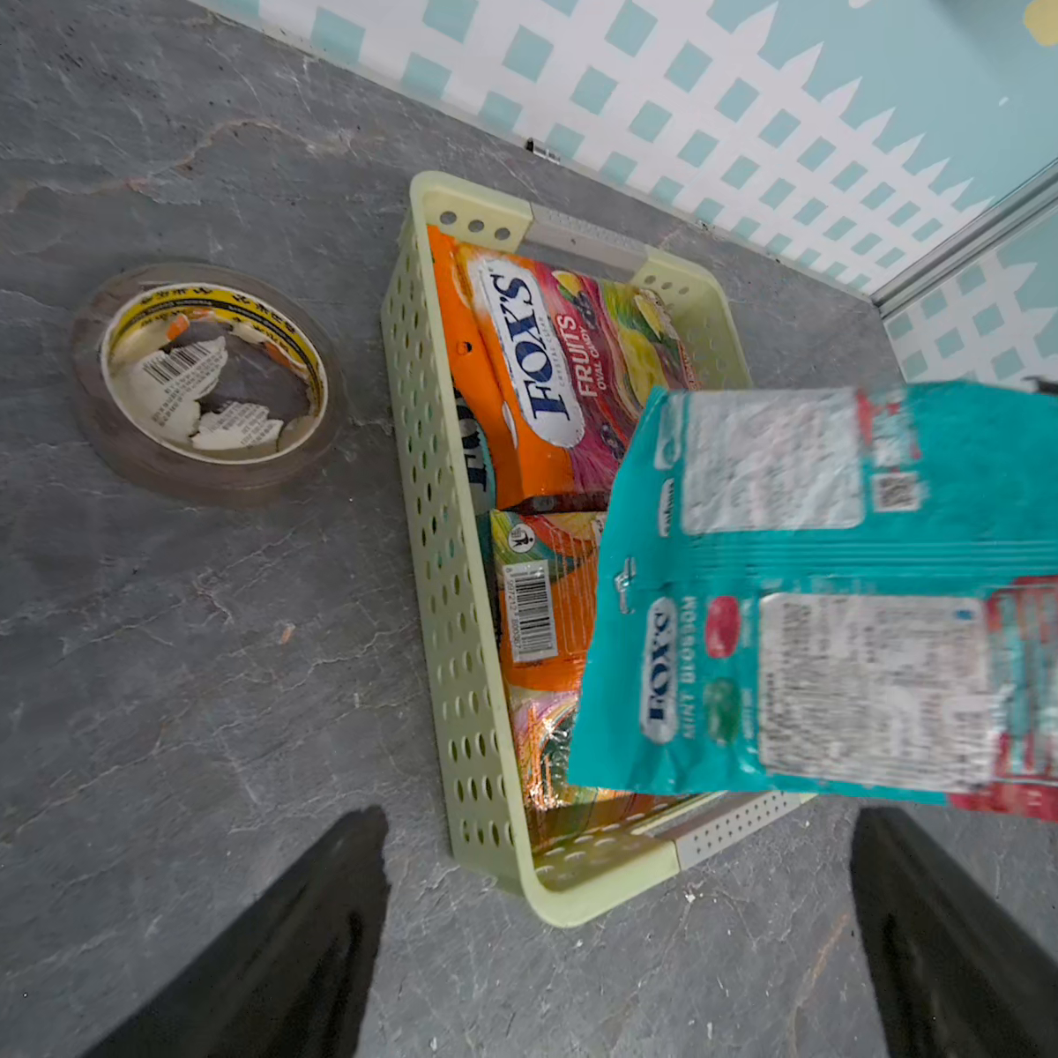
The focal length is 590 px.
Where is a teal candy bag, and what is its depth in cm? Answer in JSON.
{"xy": [865, 556], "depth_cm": 17.2}
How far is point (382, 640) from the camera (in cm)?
27.1
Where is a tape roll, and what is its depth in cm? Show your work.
Location: (166, 460)
Endpoints: (171, 494), (239, 273)
Size in the image = √((239 - 171)² + (494 - 273)²) = 231 px
Actual size ≈ 9.9 cm
Distance = focal length · actual size / size in the image = 590 · 9.9 / 231 = 25.3 cm
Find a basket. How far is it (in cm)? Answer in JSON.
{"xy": [613, 861], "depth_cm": 21.9}
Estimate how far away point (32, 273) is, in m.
0.240
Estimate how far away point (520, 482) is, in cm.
24.9
